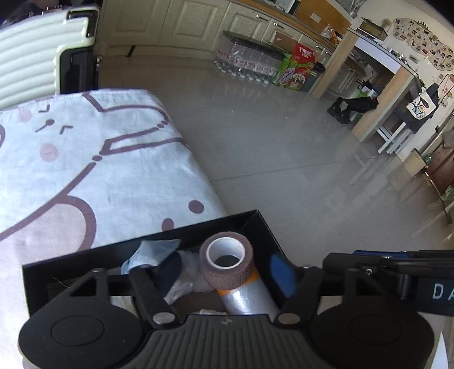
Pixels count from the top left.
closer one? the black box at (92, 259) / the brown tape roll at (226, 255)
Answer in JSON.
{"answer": "black box"}

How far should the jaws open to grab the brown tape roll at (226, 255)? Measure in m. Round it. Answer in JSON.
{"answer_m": 0.04}

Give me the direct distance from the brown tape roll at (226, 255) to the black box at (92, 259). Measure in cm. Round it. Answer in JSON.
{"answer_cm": 10}

